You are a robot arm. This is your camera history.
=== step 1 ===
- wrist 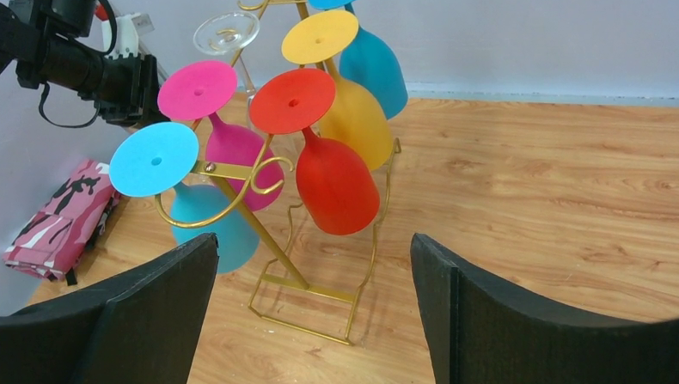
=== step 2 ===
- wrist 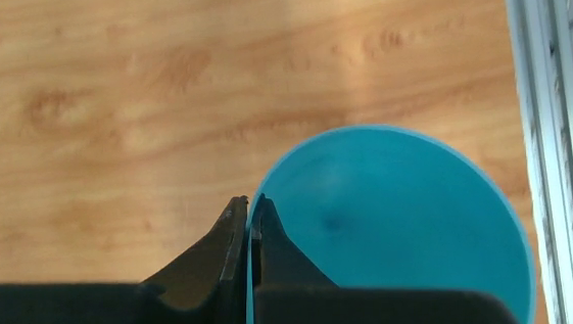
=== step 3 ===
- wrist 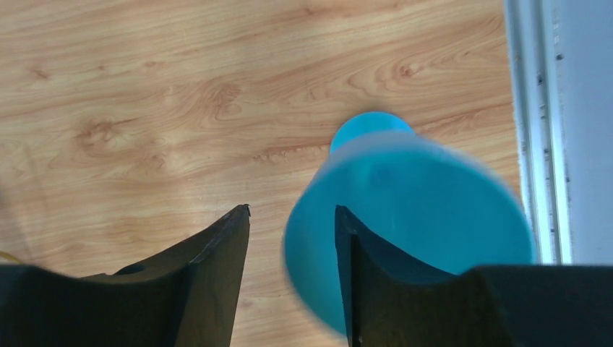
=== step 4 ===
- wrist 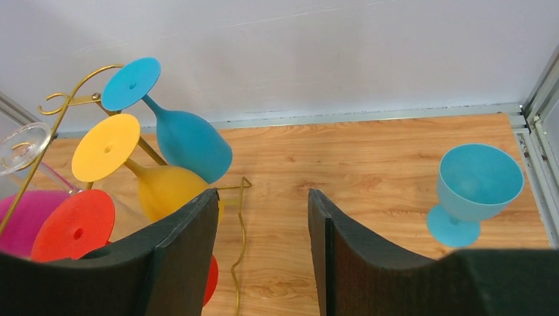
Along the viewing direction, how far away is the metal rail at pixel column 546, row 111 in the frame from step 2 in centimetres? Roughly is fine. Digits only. 37
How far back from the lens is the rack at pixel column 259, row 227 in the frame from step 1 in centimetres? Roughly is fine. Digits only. 38
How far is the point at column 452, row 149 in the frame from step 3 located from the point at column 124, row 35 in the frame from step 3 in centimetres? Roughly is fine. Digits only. 30
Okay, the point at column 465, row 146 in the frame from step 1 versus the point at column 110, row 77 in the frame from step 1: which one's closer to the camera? point at column 110, row 77 in the frame from step 1
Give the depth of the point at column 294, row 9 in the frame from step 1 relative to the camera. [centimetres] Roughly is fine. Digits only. 68
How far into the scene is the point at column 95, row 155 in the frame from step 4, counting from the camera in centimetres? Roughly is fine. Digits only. 29
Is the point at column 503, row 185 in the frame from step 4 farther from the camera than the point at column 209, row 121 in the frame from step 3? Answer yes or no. yes
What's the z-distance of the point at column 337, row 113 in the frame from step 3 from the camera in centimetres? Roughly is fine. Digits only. 26
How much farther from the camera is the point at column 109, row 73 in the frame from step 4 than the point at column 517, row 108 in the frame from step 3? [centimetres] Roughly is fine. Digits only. 39
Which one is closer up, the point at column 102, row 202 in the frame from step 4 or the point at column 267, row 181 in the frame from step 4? point at column 102, row 202 in the frame from step 4
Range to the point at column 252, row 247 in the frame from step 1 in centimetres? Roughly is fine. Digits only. 41
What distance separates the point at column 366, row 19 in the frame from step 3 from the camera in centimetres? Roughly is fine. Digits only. 25
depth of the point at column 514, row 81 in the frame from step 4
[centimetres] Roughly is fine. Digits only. 56
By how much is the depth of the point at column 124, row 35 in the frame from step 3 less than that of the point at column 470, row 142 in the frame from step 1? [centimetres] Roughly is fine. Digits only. 38
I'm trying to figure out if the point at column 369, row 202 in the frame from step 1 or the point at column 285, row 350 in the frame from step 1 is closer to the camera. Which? point at column 369, row 202 in the frame from step 1
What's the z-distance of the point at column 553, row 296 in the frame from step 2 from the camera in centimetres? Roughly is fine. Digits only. 37
